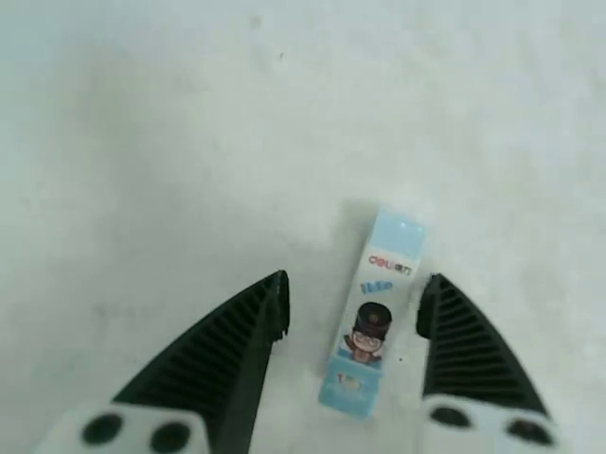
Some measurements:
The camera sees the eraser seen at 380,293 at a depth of 14.6cm.
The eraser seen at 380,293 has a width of 1.7cm.
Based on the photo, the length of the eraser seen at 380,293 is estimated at 7.2cm.
